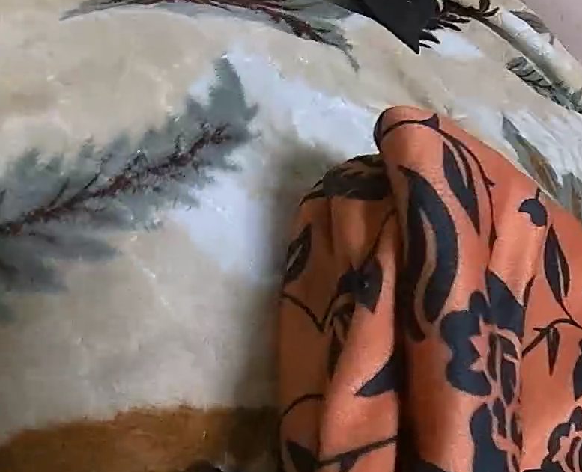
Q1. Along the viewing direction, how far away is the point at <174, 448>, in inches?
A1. Approx. 4.2 inches.

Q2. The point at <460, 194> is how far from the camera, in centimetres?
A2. Approx. 11.7 centimetres.

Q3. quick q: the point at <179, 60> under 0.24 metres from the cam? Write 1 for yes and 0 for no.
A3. 1

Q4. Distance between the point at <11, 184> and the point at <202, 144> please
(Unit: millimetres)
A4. Approx. 67 millimetres.

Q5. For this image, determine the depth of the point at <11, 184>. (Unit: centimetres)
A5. Approx. 12.4 centimetres.

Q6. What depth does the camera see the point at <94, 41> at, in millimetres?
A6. Approx. 158 millimetres.

